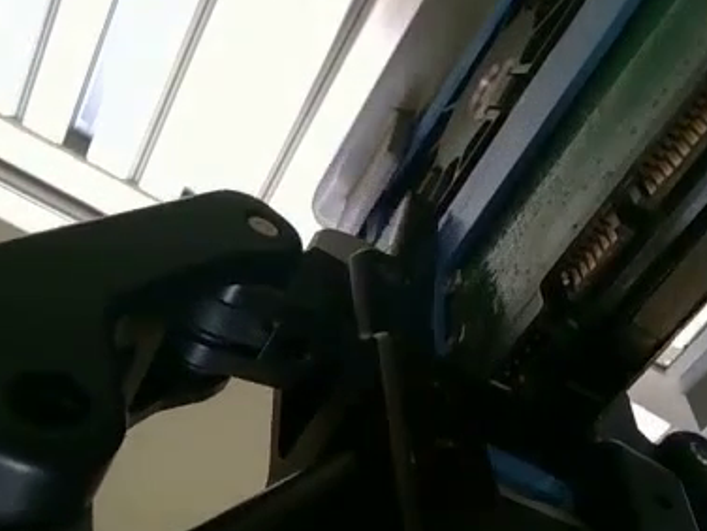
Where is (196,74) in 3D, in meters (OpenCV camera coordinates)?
(-0.048, -0.059, 0.241)

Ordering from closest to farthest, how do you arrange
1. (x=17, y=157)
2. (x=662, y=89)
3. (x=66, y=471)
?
(x=66, y=471) < (x=662, y=89) < (x=17, y=157)

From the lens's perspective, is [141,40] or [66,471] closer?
[66,471]

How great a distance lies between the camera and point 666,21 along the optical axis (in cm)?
9.4

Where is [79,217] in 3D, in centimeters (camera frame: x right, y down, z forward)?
(-9.6, -1.7, 27.5)

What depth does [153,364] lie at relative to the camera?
4.13 inches

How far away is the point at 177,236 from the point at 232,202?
0.016 metres

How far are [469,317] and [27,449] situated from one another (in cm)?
6.9

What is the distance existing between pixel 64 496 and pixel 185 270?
3.6cm

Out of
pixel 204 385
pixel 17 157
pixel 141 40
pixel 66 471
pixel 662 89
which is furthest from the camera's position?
pixel 17 157

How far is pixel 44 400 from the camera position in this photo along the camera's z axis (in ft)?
0.246

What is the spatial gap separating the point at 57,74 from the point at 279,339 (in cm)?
17.5

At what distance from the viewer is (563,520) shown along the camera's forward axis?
0.091 meters

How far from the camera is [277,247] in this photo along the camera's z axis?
111mm

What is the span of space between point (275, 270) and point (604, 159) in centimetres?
4.9

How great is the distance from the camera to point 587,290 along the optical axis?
0.096 m

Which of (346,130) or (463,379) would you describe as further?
(346,130)

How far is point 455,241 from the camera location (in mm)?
130

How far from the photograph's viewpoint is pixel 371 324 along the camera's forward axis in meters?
0.112

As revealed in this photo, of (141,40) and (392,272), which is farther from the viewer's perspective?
(141,40)

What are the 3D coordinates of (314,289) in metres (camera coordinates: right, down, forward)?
(-0.006, 0.004, 0.120)

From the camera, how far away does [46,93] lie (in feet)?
0.830
